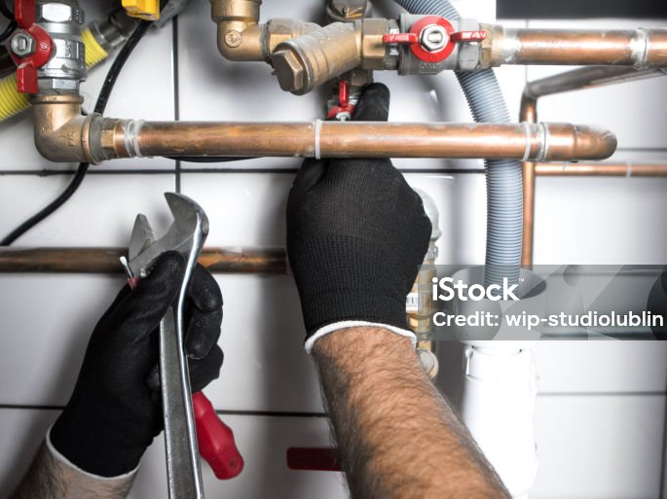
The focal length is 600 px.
The depth at the black work glove seen at [355, 238] is 39.3 centimeters.
In the depth comparison of the copper pipe joint seen at [356, 139] and the vertical copper pipe seen at [527, 189], the closer one is the copper pipe joint.
Weighing the adjustable wrench seen at [178, 368] against pixel [362, 419] for camera distance, the nearer is pixel [362, 419].
The grey corrugated hose seen at [471, 84] lies at roughly 40.8 centimeters from the camera.
From the viewpoint of this photo, pixel [595, 2] is 50.1 centimeters away.
The real-world distance between the grey corrugated hose seen at [471, 84] and the black work glove seen at [355, 238] is approximately 13.2 centimeters.
Pixel [174, 392] sits 38.9 centimeters from the camera.
Pixel [46, 25] lies at roughly 38.4 centimeters from the camera.
